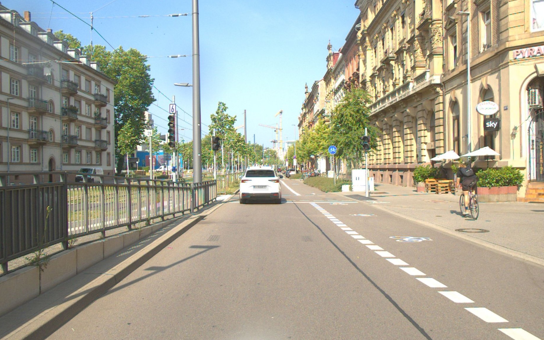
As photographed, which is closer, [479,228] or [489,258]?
[489,258]

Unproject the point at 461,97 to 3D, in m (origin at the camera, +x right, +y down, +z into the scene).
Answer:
(10.27, -3.74, 25.64)

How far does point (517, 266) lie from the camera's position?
7525 mm

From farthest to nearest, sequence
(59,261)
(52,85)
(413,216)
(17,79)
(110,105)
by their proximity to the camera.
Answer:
(110,105) → (52,85) → (17,79) → (413,216) → (59,261)

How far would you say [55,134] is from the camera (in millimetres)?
55856

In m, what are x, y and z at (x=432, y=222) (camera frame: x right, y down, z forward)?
(4.37, 1.36, 12.94)

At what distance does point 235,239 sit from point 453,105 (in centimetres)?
2066

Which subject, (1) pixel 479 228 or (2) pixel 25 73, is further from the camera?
(2) pixel 25 73

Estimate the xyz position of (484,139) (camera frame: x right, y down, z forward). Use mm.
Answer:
(10474, -1420, 23298)

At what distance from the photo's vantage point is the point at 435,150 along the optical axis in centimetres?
2911

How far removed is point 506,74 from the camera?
2047 cm

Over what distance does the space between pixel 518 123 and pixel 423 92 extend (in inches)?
473

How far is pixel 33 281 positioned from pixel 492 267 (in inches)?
251

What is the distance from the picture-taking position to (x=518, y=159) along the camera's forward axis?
65.3 feet

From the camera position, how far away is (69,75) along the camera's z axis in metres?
59.9

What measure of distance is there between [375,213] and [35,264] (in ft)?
39.8

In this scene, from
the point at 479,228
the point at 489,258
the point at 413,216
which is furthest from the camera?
the point at 413,216

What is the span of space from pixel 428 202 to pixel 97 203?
50.4 ft

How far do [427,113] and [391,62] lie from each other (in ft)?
32.6

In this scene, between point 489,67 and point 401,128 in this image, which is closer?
point 489,67

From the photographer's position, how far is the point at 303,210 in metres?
16.8

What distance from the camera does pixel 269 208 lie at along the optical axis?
17.6 m

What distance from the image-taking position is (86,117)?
214 ft
